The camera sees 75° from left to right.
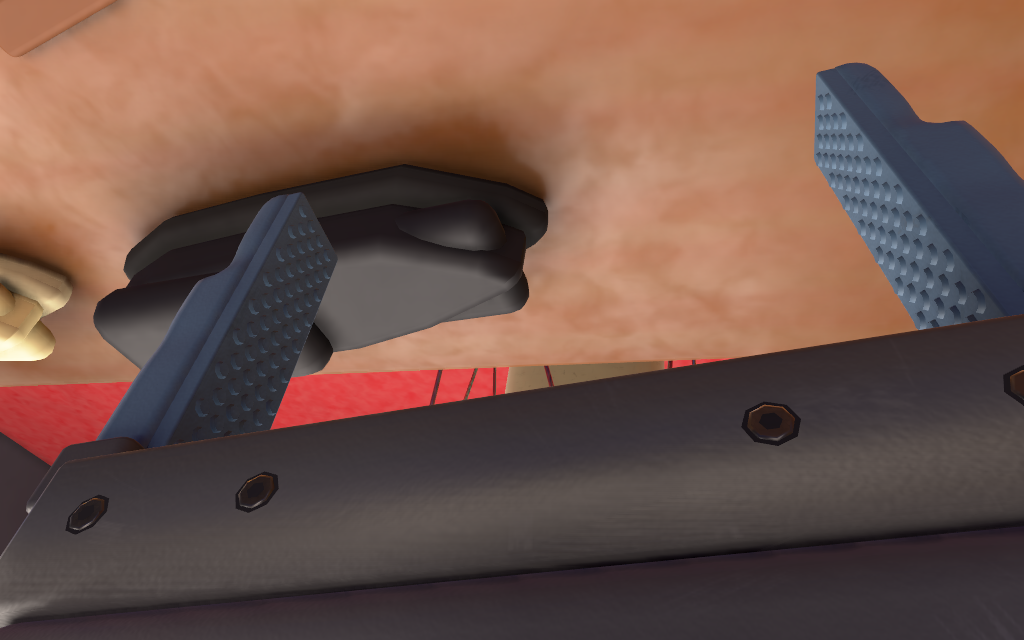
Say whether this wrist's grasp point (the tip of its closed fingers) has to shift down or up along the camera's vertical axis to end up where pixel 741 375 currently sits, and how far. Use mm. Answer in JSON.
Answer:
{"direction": "down", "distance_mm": 37}

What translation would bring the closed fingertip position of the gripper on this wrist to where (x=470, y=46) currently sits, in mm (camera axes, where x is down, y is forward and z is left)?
(-93, 158, 27)

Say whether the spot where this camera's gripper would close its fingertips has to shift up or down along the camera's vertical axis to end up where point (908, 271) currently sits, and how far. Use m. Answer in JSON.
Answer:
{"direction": "down", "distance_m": 0.025}

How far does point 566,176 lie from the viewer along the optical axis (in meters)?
0.355

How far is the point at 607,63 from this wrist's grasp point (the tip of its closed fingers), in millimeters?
180

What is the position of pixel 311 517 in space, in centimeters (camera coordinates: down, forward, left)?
(1.9, 6.4, 1.9)

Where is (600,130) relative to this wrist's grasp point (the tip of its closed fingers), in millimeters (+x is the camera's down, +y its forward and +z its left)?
(-61, 182, -35)

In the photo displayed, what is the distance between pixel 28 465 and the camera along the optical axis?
271.4cm

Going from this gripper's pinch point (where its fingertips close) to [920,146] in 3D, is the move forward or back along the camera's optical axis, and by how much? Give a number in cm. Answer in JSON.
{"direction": "back", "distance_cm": 4.7}

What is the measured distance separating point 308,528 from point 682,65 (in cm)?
28.9

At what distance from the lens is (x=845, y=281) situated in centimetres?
38.6

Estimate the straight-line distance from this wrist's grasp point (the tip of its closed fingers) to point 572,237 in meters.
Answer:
0.241

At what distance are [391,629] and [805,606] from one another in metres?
0.031

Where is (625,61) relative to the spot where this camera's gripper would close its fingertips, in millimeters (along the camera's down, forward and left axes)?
(-84, 154, -43)

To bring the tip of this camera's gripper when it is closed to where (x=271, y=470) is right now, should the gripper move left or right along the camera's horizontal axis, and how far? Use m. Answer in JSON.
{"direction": "left", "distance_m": 0.034}

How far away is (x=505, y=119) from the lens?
334 millimetres

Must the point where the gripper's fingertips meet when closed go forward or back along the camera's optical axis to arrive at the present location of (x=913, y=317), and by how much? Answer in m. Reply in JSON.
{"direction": "back", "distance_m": 0.045}

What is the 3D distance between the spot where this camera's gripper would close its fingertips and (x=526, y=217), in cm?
20.3

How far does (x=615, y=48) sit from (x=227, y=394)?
0.808 ft

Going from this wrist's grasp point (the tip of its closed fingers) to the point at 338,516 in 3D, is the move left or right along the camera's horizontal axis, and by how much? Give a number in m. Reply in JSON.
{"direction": "left", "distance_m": 0.025}
